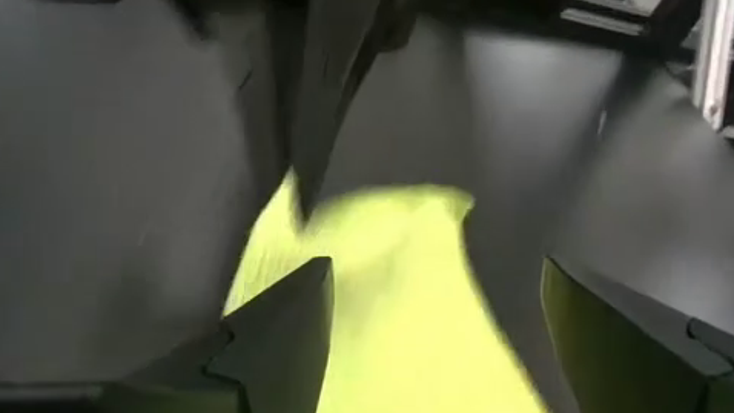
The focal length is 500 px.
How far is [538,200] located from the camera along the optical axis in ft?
0.989

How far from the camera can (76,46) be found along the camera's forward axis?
0.972ft

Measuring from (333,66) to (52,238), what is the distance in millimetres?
156

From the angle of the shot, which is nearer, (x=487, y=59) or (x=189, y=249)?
(x=189, y=249)

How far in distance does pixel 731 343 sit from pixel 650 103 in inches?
16.35

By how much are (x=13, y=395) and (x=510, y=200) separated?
283 mm

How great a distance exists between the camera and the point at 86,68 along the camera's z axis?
0.286 m

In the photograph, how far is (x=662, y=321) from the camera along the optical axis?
0.071m

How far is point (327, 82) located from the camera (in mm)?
136

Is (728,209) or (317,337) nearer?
(317,337)

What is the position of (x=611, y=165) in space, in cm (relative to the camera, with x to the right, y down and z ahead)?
(17.5, -3.0, 34.3)

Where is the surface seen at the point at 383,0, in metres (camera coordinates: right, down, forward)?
(0.005, -0.058, 0.137)

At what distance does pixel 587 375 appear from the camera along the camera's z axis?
85mm

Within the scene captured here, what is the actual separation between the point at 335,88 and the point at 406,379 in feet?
0.417

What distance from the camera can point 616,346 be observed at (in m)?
0.076

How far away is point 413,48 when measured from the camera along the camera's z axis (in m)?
0.383

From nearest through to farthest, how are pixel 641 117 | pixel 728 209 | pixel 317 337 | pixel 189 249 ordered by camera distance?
pixel 317 337 → pixel 189 249 → pixel 728 209 → pixel 641 117

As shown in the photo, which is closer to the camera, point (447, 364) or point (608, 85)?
point (447, 364)

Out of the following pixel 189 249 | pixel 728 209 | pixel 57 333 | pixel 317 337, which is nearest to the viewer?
pixel 317 337

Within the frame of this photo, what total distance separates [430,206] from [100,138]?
173 millimetres

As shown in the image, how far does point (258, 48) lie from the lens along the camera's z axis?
0.135 metres

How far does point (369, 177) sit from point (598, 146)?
0.185 metres

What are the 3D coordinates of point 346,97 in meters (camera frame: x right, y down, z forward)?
(-0.006, -0.031, 0.142)
